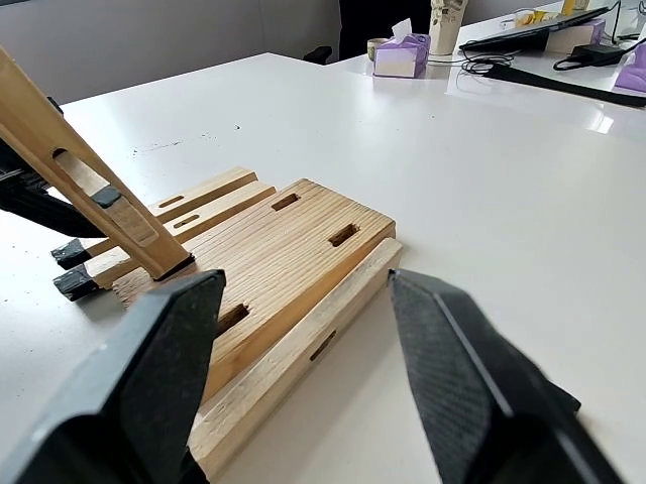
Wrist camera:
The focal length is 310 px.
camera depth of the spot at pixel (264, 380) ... 16.7 centimeters.
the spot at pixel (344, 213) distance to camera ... 26.9 centimeters.
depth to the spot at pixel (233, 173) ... 35.7 centimeters.
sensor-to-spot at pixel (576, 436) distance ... 4.4 centimeters.
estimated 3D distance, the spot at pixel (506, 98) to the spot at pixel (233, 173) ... 49.9 centimeters.
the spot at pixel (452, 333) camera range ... 6.3 centimeters.
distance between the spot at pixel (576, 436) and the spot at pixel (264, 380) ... 14.5 centimeters.
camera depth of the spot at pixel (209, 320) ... 9.0 centimeters.
